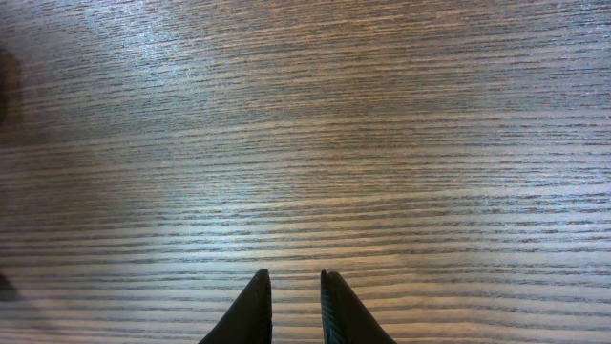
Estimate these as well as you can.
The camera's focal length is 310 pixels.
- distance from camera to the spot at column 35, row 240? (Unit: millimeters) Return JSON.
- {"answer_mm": 168}
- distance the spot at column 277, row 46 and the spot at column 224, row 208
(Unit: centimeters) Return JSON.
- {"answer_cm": 7.4}
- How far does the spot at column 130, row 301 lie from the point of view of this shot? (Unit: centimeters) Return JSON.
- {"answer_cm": 17.6}
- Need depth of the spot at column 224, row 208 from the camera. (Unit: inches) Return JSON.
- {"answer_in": 5.5}
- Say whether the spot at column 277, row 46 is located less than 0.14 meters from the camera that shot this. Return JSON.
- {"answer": true}
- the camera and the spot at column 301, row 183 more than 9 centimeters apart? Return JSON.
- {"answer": true}
